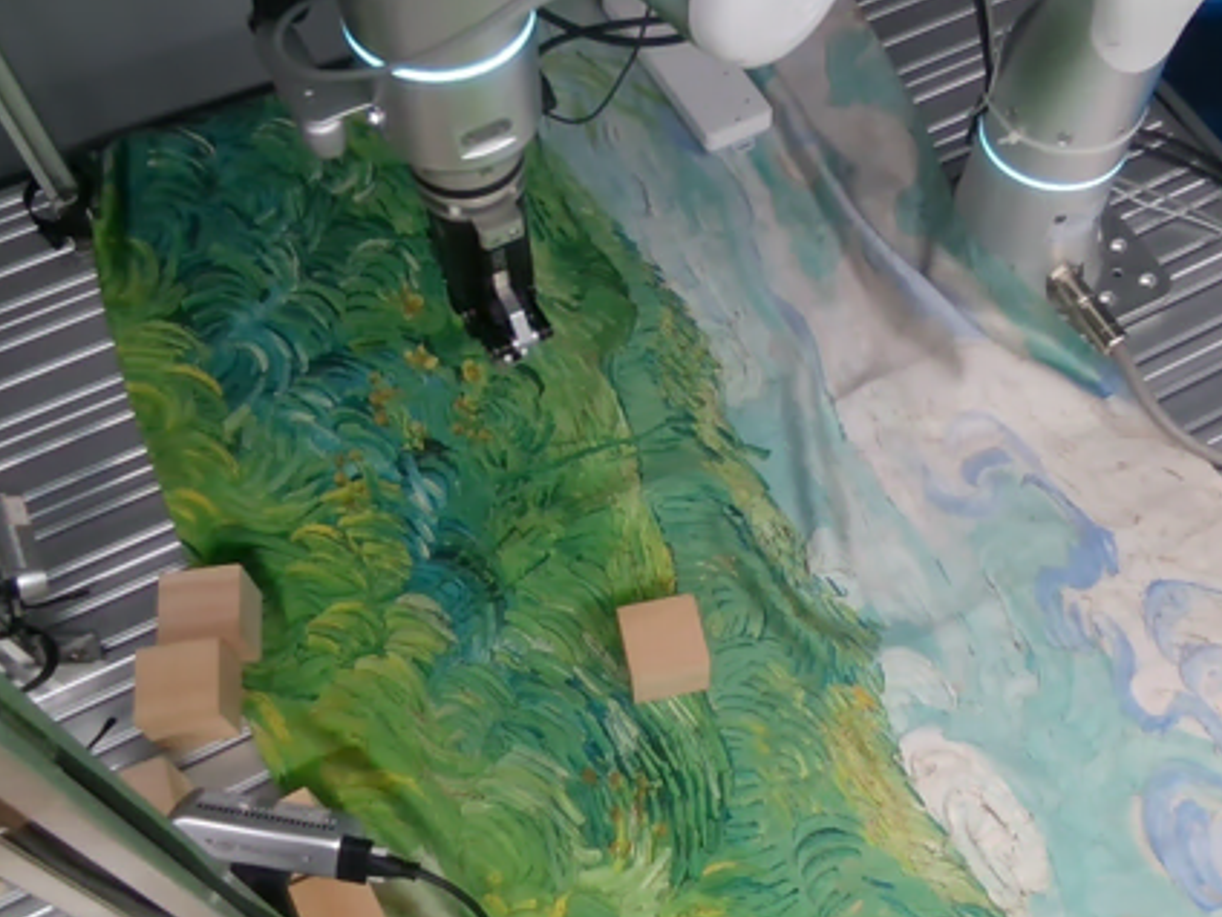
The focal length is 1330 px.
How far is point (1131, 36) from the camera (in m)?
0.93
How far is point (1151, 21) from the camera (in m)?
0.93
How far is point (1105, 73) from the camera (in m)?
0.97
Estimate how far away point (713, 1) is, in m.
0.62
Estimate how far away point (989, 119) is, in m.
1.07
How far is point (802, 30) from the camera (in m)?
0.67
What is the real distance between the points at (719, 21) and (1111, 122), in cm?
49.8
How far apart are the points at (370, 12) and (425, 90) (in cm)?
5.5
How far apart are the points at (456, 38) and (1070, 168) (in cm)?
57.3
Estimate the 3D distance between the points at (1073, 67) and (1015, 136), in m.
0.09
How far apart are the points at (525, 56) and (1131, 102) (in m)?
0.51
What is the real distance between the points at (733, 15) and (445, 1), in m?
0.14
